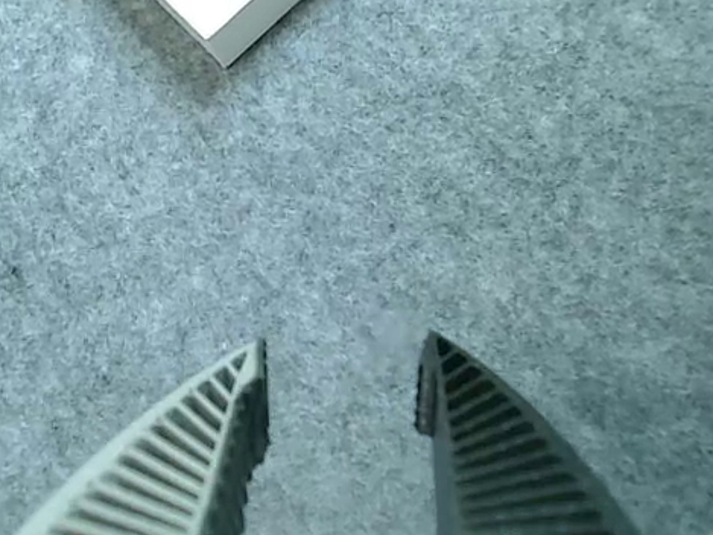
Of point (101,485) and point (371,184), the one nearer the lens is point (101,485).
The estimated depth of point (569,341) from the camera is 8 inches.
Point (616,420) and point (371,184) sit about 4 inches from each other.
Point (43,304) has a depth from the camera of 9 inches.
